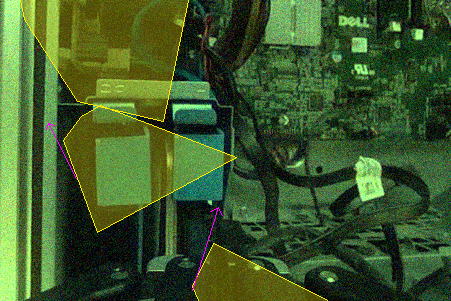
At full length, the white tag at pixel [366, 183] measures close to 2.0 cm.
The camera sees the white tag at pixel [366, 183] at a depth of 20.6 cm.
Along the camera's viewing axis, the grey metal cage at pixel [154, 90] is 16.4 cm out.
